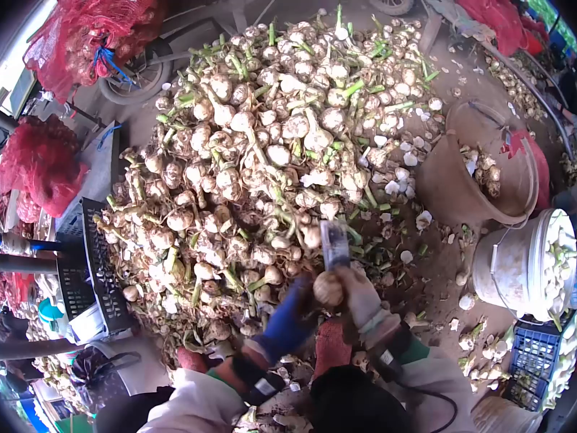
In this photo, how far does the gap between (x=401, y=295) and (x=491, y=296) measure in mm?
292

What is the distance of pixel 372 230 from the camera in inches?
22.32

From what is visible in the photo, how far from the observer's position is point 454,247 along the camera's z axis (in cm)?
52.2

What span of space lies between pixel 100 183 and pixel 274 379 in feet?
2.794

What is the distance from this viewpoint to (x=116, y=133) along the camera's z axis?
68.6 cm

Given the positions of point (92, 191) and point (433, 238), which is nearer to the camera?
point (433, 238)

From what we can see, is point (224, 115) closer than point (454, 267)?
Yes

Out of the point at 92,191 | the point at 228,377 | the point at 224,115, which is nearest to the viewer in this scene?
the point at 228,377

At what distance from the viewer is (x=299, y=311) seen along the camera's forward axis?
358 mm

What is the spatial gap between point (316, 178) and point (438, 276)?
446 millimetres

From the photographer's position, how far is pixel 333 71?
48.6 centimetres

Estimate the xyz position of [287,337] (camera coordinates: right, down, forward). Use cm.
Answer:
(-0.3, 20.8, 34.2)

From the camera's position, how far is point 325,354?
18.14 inches

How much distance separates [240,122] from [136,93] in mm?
782

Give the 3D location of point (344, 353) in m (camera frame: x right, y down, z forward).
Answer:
(0.140, 0.341, 0.468)

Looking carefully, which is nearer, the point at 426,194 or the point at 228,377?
the point at 228,377

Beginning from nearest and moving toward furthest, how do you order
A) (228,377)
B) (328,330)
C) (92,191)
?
(228,377) → (328,330) → (92,191)

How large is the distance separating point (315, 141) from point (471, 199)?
1.098 ft

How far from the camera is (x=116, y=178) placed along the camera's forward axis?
24.69 inches

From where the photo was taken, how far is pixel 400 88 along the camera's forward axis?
22.92 inches

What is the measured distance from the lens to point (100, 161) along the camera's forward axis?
63.7 cm

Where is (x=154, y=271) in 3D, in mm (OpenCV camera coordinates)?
(-333, 133, 469)

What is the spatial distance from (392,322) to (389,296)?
0.808 feet
